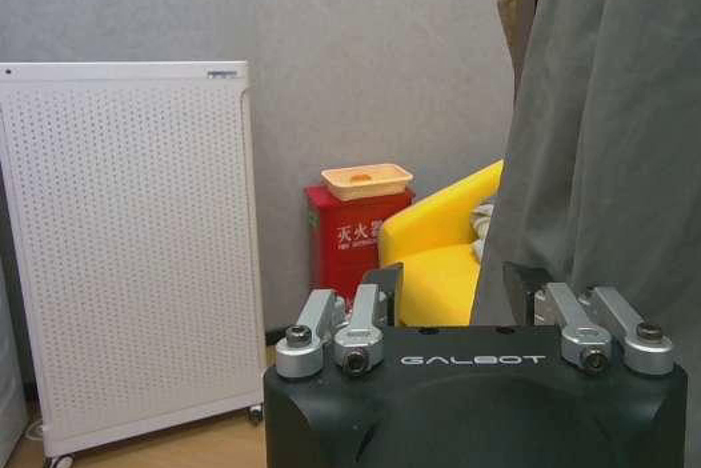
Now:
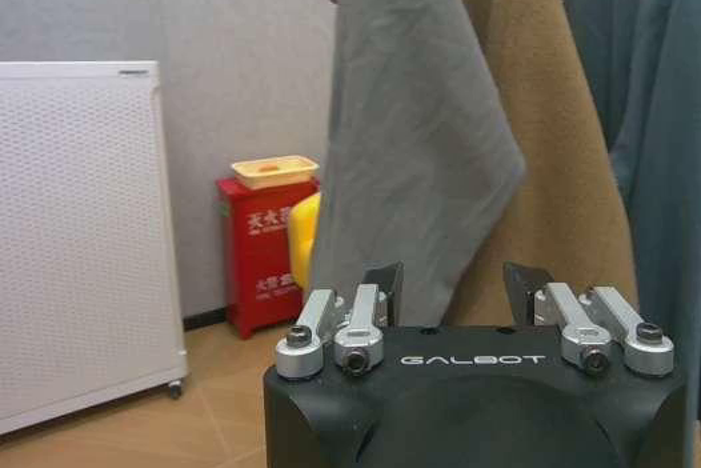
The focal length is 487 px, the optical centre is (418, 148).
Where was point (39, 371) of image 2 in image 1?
[122, 384]
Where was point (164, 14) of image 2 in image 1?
[258, 11]
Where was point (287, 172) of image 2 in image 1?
[380, 182]
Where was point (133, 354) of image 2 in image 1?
[214, 373]
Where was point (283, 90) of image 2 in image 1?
[377, 92]
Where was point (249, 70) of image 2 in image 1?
[343, 70]
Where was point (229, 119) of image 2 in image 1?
[321, 123]
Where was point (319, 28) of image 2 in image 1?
[417, 25]
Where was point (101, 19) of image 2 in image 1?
[196, 17]
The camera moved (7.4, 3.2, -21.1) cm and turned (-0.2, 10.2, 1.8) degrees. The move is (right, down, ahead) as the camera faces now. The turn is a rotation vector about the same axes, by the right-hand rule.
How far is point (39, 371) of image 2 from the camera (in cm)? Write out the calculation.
Match in image 1: (122, 384)
Lens distortion: too large to triangulate
Depth ≈ 133.2 cm
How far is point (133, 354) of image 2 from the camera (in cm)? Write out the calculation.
Match in image 1: (214, 373)
Lens distortion: small
Corrected for the turn = (214, 373) rotated by (0.2, -10.2, -1.8) degrees = (111, 401)
Shift in y = 401 - 354 = 47 px
Pixels from centre = 401 - 148 = 253 px
Depth = (focal length * move down - pixels from centre * move ahead) / shift = (487 * 3.2 - 253 * (-21.1)) / 47 = (1558.4 - (-5338.3)) / 47 = 6896.7 / 47 = 146.7 cm
